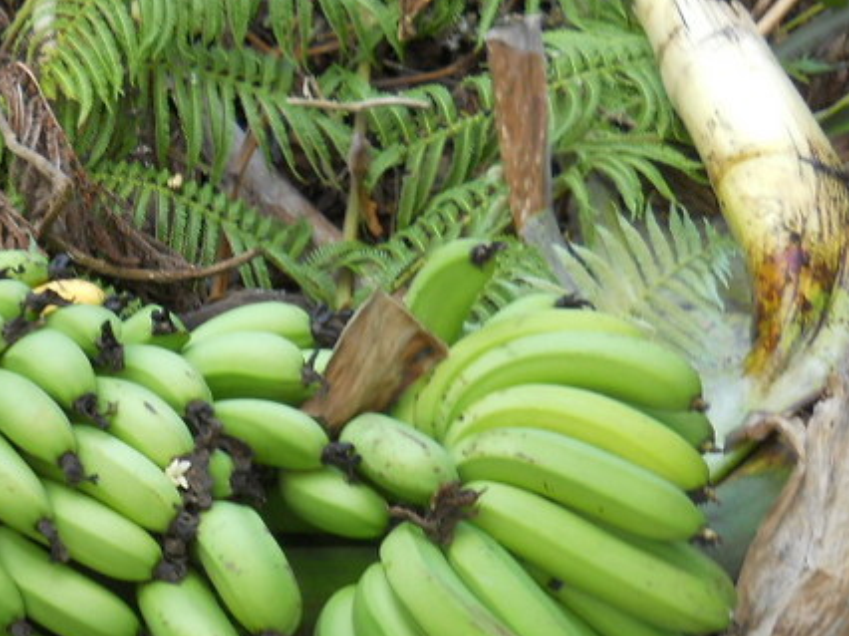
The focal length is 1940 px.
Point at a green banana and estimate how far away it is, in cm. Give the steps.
Position in the image: (576, 367)
Edges: (433, 375), (692, 367)
Size in pixels = √((692 − 433)² + (375 − 367)²) = 259 px
Actual size ≈ 14.6 cm
Depth = focal length × actual size ÷ size in pixels = 1940 × 14.6 ÷ 259 = 109.4 cm
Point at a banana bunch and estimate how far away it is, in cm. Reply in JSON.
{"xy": [92, 525], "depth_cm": 105.5}
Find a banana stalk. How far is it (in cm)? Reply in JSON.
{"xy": [768, 190], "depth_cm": 135.5}
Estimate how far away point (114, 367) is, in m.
1.13
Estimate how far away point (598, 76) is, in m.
1.54
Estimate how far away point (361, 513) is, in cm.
108.5
